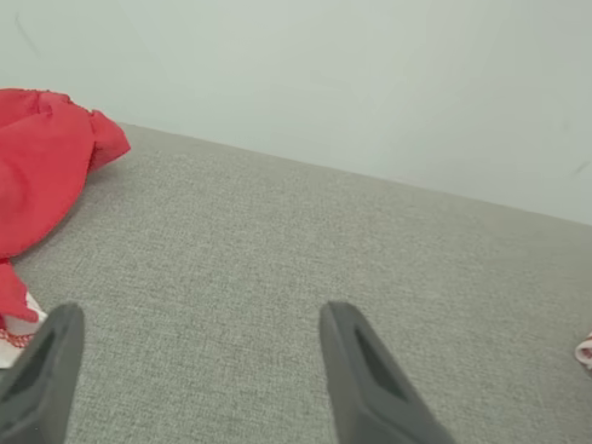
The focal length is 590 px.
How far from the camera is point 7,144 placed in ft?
0.991

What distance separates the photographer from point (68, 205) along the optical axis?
0.962 feet

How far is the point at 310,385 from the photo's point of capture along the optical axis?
236 millimetres

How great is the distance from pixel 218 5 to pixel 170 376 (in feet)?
1.489

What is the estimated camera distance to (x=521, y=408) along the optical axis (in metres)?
0.254

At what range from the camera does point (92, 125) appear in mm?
339

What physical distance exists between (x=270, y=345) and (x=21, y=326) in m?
0.104

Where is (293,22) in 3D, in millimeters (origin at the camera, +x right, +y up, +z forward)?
(-6, 189, 594)

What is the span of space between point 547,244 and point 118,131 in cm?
28.7

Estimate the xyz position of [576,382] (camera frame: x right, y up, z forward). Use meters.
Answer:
(0.125, -0.073, 0.278)

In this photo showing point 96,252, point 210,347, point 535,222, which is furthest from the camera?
point 535,222

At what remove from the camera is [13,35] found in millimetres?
591

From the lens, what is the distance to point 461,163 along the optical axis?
2.129 ft

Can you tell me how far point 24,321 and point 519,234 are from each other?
32.9cm

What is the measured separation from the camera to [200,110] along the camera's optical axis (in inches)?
24.60

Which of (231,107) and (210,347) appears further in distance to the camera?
(231,107)

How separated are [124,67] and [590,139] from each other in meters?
0.470

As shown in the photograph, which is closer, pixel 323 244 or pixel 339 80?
pixel 323 244

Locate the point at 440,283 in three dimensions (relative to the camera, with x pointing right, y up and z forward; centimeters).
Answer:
(7.5, -3.4, 32.8)

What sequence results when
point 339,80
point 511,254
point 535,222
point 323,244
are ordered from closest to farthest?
1. point 323,244
2. point 511,254
3. point 535,222
4. point 339,80

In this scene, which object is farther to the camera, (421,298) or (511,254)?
(511,254)

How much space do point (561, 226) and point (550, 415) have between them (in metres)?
0.232

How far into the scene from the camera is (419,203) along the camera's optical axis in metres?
0.435
